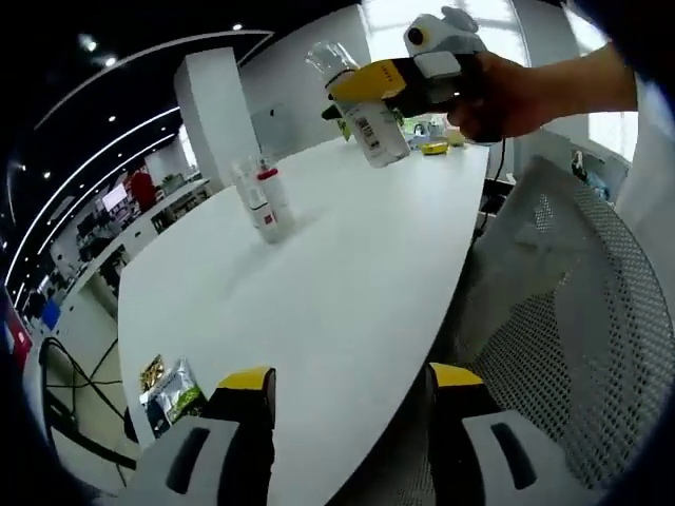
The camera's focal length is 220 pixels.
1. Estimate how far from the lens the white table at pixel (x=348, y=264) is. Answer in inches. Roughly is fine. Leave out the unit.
13
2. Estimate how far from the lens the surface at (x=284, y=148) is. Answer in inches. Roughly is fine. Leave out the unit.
121
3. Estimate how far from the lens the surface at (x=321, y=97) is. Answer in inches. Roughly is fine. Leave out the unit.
90
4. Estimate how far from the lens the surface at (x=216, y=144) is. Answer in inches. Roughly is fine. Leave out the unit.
83
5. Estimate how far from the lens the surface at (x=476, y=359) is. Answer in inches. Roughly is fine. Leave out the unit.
6
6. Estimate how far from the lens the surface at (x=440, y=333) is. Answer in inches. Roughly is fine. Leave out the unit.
8
